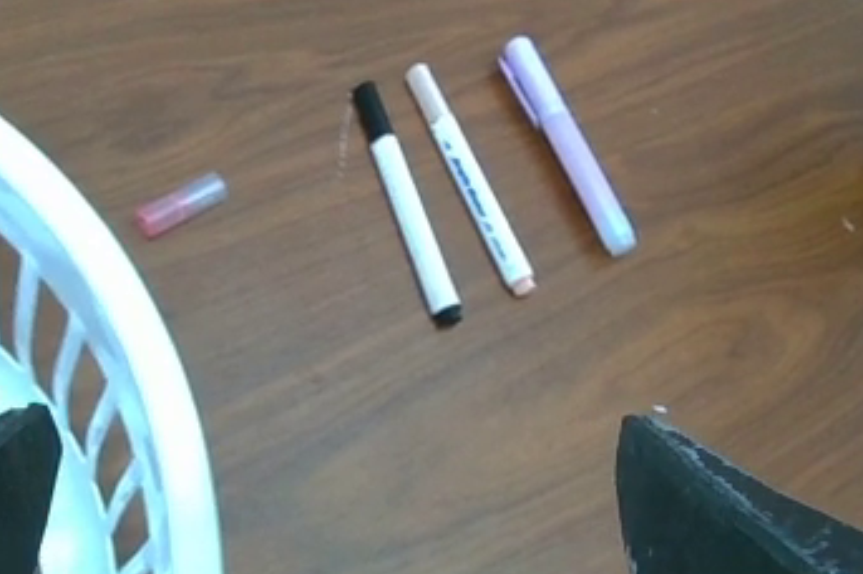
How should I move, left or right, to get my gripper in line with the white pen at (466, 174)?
right
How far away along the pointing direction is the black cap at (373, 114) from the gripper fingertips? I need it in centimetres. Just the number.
28.2
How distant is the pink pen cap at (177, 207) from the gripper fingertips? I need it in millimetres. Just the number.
287
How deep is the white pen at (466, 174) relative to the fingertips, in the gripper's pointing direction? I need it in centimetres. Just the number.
26.0
